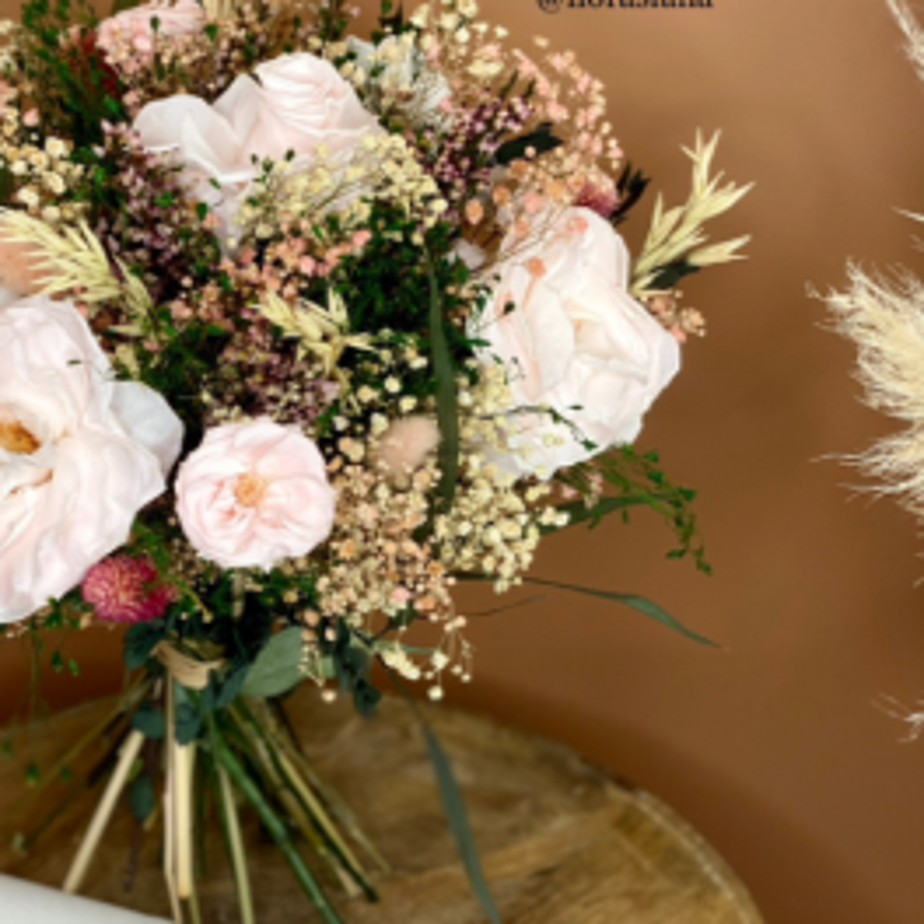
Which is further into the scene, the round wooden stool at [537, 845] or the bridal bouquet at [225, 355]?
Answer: round wooden stool
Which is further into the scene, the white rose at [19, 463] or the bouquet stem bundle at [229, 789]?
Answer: bouquet stem bundle
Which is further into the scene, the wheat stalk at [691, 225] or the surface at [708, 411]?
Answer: surface at [708, 411]
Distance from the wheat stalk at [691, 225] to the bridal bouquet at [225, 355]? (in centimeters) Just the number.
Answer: 14.9
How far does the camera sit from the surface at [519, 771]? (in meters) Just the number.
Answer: 0.779
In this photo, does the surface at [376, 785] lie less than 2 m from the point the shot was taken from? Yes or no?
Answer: Yes.
